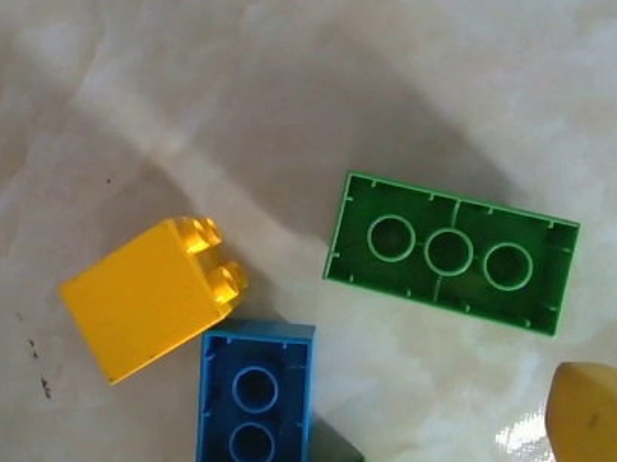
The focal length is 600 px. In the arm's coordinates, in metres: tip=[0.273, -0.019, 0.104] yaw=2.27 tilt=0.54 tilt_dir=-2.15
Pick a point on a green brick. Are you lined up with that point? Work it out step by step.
Green brick: pixel (419, 244)
Spot straight below the gripper: (318, 299)
Gap right in the picture ~ 0.030 m
Gap up in the picture ~ 0.018 m
Picture right, in the arm's axes = (cos(yaw), sin(yaw)) = (cos(2.27), sin(2.27)) = (-0.644, 0.765)
Picture up, in the arm's axes = (-sin(yaw), cos(yaw)) = (-0.765, -0.644)
Move = gap right * picture right + gap up * picture up = 0.030 * (-0.644, 0.765) + 0.018 * (-0.765, -0.644) = (-0.033, 0.011) m
Goal = tip + move = (0.273, -0.019) + (-0.033, 0.011) = (0.240, -0.008) m
Length of the move = sqrt((-0.033)**2 + 0.011**2) = 0.035 m
Lined up (within 0.02 m)? 0.035 >= 0.02, so no
